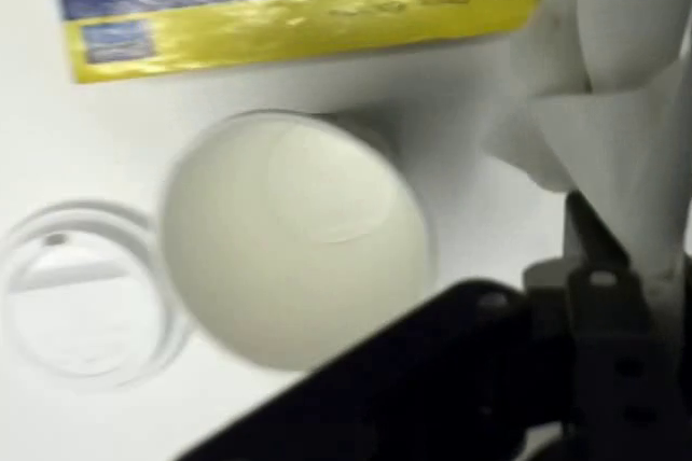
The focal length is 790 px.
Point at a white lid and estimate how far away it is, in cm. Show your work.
Location: (92, 316)
Opposite edges: (51, 208), (115, 386)
Span in the image = sqrt((115 - 51)^2 + (386 - 208)^2) = 189 px
Real span ≈ 8.5 cm
Distance = focal length * real span / span in the image = 790 * 8.5 / 189 = 35.5 cm
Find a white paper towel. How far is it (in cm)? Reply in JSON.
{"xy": [594, 130], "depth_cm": 14.4}
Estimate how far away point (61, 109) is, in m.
0.346
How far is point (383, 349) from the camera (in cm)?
10.8
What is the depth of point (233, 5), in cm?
30.1
